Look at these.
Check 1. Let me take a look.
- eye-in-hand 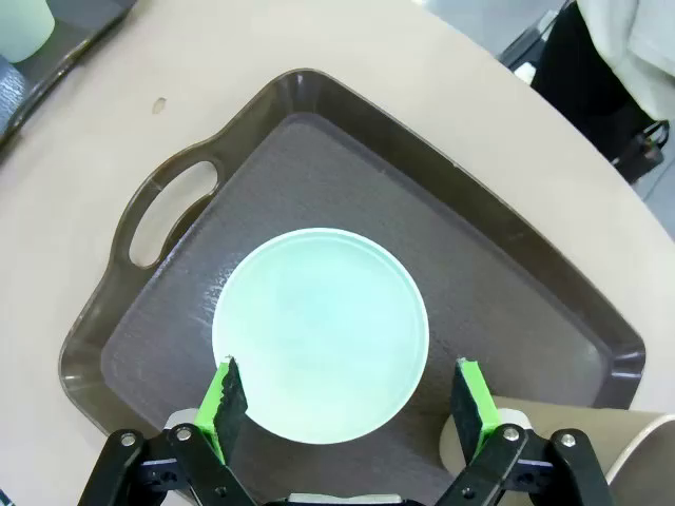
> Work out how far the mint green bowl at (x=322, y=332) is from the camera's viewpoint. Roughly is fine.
About 197 mm.
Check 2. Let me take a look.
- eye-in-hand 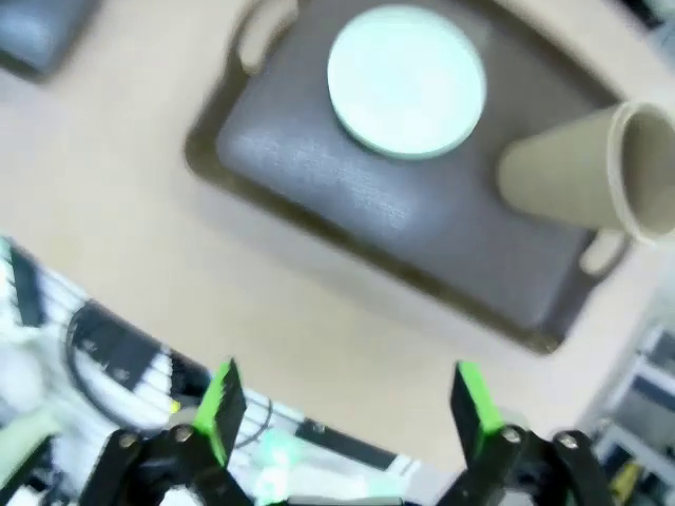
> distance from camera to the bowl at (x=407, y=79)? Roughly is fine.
About 250 mm.
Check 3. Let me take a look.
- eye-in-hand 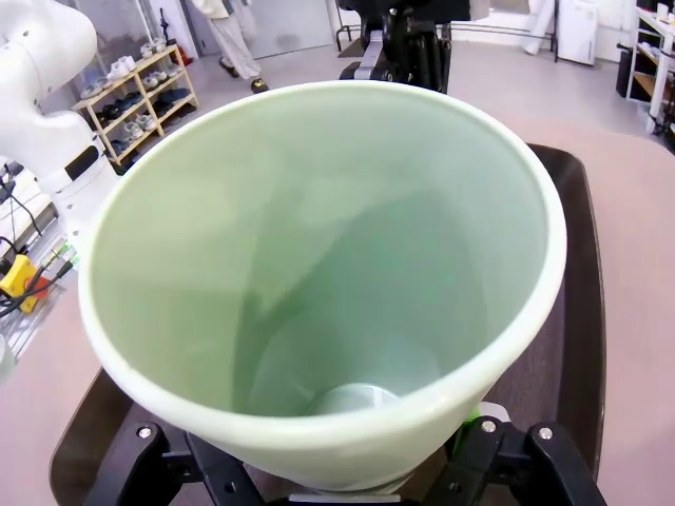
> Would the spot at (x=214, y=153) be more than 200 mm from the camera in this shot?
No.
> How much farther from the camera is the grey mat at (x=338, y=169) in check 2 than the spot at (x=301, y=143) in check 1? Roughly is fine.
41 mm.
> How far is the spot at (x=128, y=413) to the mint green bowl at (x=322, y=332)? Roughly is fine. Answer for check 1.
About 148 mm.
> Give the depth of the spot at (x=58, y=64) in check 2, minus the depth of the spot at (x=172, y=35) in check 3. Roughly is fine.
-3652 mm.
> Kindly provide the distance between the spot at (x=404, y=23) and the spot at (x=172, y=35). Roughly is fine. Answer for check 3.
About 5122 mm.
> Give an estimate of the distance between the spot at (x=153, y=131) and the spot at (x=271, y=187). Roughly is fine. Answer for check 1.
About 105 mm.
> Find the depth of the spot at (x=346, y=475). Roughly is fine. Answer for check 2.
About 493 mm.
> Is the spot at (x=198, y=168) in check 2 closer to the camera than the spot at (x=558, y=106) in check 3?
Yes.
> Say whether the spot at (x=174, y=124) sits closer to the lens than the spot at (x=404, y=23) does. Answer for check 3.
No.
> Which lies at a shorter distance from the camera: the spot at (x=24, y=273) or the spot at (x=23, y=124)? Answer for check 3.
The spot at (x=23, y=124).
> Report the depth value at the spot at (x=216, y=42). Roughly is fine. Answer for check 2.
About 281 mm.
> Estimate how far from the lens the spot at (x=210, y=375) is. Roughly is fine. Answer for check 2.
About 484 mm.
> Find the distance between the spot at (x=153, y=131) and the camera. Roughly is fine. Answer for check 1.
About 253 mm.
